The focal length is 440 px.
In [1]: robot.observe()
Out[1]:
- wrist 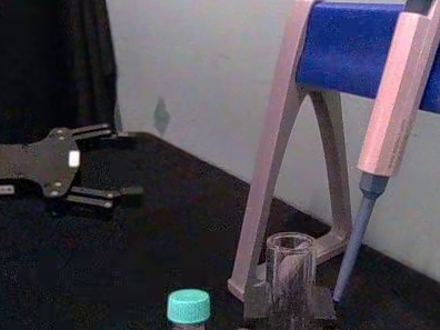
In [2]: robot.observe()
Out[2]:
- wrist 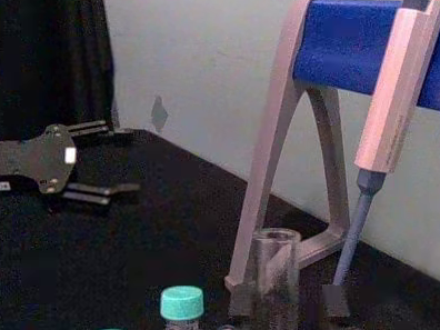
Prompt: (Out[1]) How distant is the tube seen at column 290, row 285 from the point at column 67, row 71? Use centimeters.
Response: ~96.0cm

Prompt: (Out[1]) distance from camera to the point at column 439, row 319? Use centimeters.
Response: ~37.4cm

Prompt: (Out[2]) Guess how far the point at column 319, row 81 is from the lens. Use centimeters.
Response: ~34.1cm

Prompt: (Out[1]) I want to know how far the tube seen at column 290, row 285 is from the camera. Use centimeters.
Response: ~13.7cm

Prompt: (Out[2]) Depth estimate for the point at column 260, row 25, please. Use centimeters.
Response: ~56.7cm

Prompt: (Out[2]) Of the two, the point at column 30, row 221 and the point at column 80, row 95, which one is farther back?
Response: The point at column 80, row 95

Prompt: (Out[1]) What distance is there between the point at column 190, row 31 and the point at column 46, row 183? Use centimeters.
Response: ~42.4cm

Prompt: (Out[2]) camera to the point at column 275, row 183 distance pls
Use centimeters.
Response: ~61.4cm

